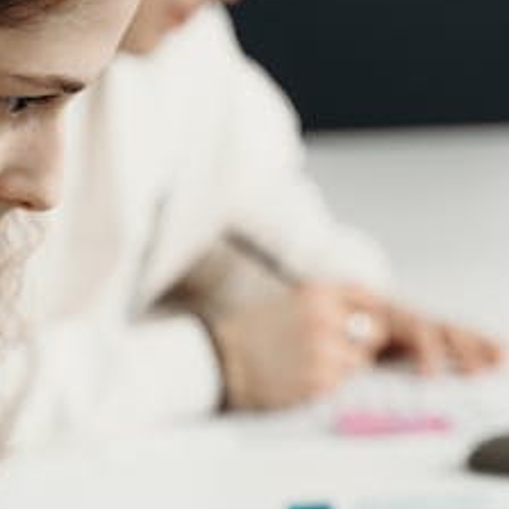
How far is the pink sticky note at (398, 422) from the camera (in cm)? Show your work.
Edges: (330, 424), (451, 424)
True size ~ 10.0 cm
Size in the image = 451 - 330 = 121 px
Focal length ~ 2330 px
Distance = focal length * true size / size in the image = 2330 * 10.0 / 121 = 192.6 cm
